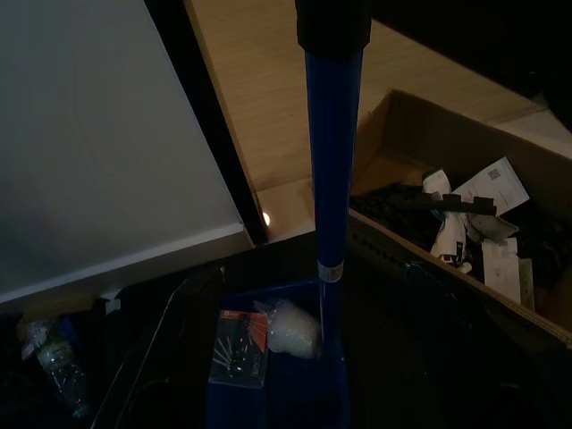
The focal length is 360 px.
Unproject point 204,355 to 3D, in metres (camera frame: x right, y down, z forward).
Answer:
(-0.018, 0.033, 0.083)

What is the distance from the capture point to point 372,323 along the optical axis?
0.632m

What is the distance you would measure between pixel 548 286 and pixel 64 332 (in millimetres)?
847

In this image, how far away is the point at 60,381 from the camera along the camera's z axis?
0.612 metres

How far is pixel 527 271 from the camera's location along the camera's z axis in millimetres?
578

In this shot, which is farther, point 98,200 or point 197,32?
point 98,200

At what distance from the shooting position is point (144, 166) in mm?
494

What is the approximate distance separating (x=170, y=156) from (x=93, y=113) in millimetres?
110

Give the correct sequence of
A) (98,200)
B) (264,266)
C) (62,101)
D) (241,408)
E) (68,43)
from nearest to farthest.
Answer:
(68,43), (62,101), (98,200), (241,408), (264,266)

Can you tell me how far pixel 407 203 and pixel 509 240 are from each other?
173 millimetres

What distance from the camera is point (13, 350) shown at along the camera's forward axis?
66.5cm

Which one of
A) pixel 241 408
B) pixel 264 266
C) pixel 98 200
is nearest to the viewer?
pixel 98 200

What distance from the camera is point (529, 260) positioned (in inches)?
22.91

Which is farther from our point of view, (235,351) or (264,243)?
(264,243)

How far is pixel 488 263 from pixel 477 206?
95 millimetres

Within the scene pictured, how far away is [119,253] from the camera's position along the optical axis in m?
0.647

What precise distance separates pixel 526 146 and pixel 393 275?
30.5 cm

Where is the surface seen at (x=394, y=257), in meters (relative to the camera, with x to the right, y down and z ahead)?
(0.182, 0.076, 0.608)

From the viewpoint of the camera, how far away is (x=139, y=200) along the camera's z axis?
54.8 cm

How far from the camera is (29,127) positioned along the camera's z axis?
402 millimetres

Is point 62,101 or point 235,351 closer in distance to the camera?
point 62,101

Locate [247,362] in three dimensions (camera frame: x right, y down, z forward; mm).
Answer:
(-63, 248, 602)

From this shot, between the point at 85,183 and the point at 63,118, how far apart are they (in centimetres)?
11.1
